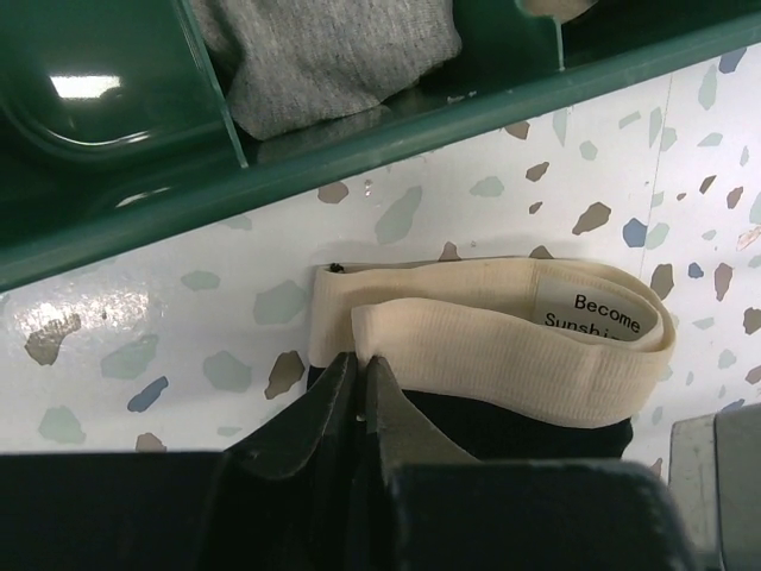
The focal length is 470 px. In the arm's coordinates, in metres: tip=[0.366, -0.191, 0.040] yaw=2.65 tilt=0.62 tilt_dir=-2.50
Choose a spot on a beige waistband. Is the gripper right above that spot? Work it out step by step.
Beige waistband: at (559, 342)
Going straight down, the gripper lands at: (354, 352)
Offset right in the image ~ 0.059 m
Offset up in the image ~ 0.008 m
Image right, in the arm's axes = (cos(yaw), sin(yaw)) = (cos(2.65), sin(2.65)) = (-0.882, 0.472)
Image up, in the arm's axes = (-sin(yaw), cos(yaw)) = (-0.472, -0.882)
Move = offset right * image right + offset up * image up = 0.059 * (-0.882, 0.472) + 0.008 * (-0.472, -0.882) = (-0.056, 0.021) m
Target = tip + move = (0.366, -0.191) + (-0.056, 0.021) = (0.310, -0.170) m
Distance to move = sqrt((-0.056)**2 + 0.021**2) = 0.060 m
Lined up (within 0.02 m)? 0.060 >= 0.02, so no
